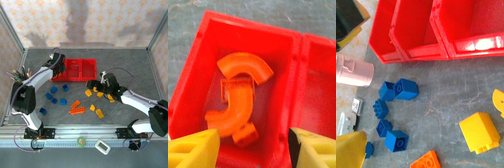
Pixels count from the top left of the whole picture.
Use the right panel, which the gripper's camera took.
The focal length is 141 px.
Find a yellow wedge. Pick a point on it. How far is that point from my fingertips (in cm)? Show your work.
Where the fingertips would meet: pixel (437, 138), depth ≈ 9.3 cm
Yellow wedge: pixel (479, 131), depth ≈ 16.9 cm
Forward = object depth − fingertip depth = 16.9 − 9.3 = 7.6 cm
Right of the fingertips ≈ 5.0 cm
Down from the fingertips ≈ 2.1 cm
Total distance = √(forward² + right² + down²) = √(7.6² + 5.0² + 2.1²) = 9.3 cm
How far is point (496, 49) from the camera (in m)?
0.17
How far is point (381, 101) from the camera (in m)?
0.39
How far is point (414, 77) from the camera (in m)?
0.33
